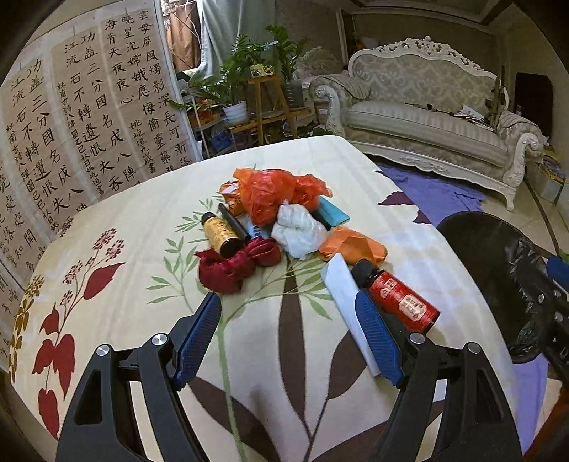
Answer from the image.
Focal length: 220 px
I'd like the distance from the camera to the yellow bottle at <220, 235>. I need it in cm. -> Maybe 19.3 cm.
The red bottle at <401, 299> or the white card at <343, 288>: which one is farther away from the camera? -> It would be the white card.
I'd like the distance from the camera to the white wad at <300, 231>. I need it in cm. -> Around 17.2 cm.
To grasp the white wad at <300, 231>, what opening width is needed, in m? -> roughly 0.044 m
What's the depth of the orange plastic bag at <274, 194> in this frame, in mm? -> Around 174 mm.
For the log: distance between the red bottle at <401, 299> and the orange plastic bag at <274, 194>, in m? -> They're about 0.123 m apart.
